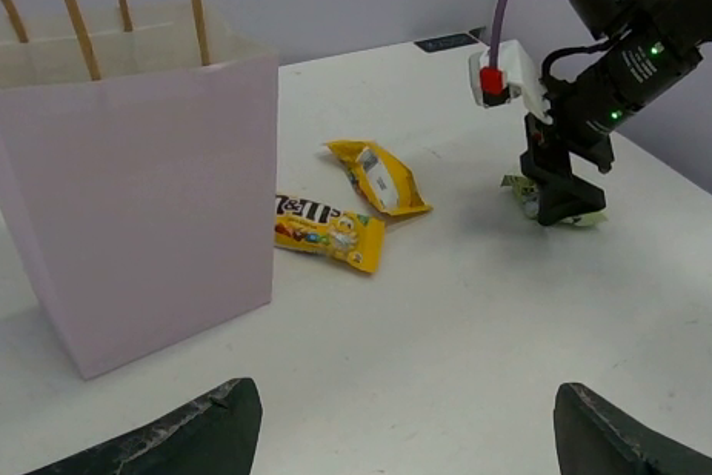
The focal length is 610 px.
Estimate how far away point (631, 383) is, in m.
0.52
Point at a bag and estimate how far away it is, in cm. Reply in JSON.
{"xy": [120, 122], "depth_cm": 31.3}
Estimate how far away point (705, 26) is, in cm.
41.7
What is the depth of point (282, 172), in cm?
60.9
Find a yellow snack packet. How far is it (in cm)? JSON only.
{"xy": [383, 182], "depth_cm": 58.7}
